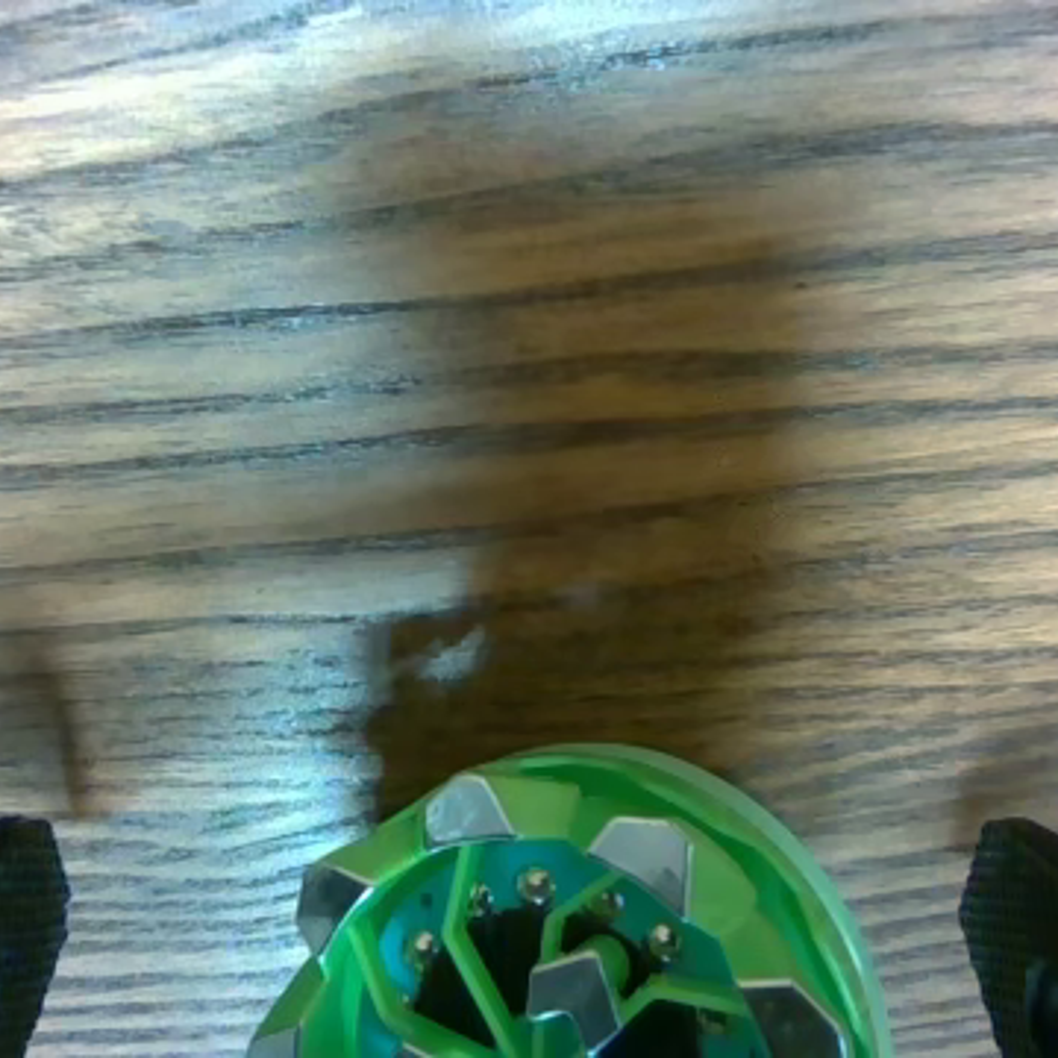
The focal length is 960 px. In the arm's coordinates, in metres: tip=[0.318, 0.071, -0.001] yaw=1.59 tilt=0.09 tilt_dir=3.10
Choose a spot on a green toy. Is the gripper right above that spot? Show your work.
Green toy: pixel (583, 909)
Spot straight below the gripper: (498, 875)
Gap right in the picture ≈ 0.007 m
Gap up in the picture ≈ 0.012 m, ignoring height (the point only appears below the landing spot because of the viewpoint)
Picture right, in the arm's axes = (cos(yaw), sin(yaw)) = (cos(1.59), sin(1.59)) = (-0.019, 1.000)
Picture up, in the arm's axes = (-sin(yaw), cos(yaw)) = (-1.000, -0.019)
Move = gap right × picture right + gap up × picture up = 0.007 × (-0.019, 1.000) + 0.012 × (-1.000, -0.019) = (-0.012, 0.007) m
Goal = tip + move = (0.318, 0.071) + (-0.012, 0.007) = (0.306, 0.078) m
Length of the move = √((-0.012)² + 0.007²) = 0.014 m
Lined up (within 0.02 m)? 0.014 < 0.02, so yes
